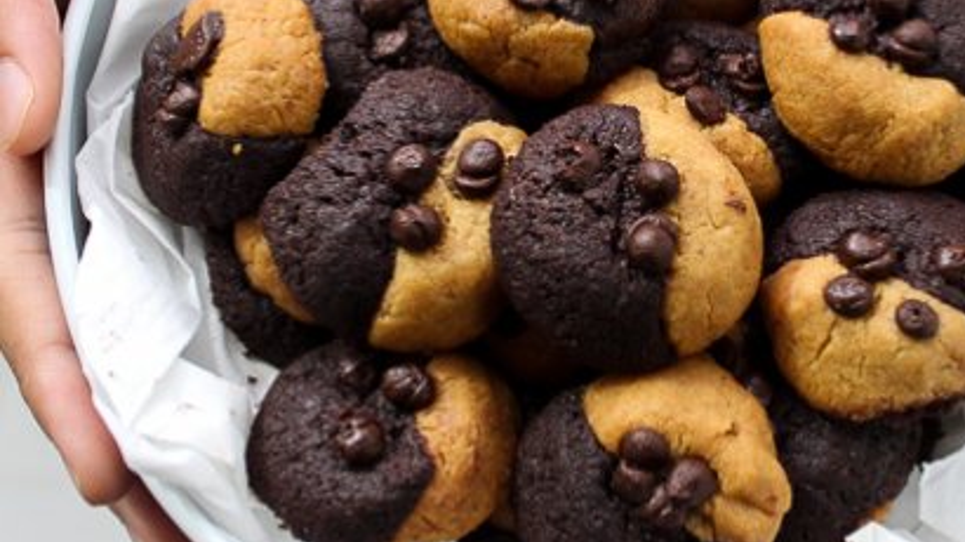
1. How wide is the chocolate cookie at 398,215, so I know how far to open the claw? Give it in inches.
1.9 inches
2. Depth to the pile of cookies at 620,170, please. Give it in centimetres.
35.0 centimetres
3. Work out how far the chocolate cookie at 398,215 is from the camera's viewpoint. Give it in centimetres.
35.1 centimetres
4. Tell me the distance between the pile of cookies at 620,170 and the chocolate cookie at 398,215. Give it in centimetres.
3.8 centimetres
